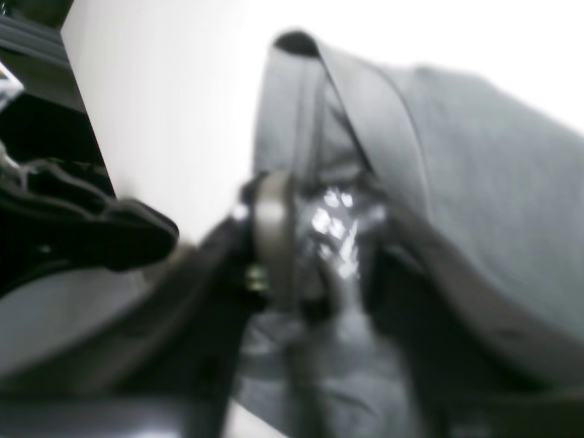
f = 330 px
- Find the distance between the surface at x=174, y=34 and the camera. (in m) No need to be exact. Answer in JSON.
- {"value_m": 0.27}
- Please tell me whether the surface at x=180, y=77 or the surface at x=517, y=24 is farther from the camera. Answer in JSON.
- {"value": "surface at x=180, y=77"}
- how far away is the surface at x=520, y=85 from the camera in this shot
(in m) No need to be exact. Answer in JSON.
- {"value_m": 0.13}
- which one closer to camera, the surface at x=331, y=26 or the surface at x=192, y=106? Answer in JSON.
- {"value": "surface at x=331, y=26"}
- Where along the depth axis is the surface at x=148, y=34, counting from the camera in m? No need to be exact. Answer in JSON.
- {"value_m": 0.30}
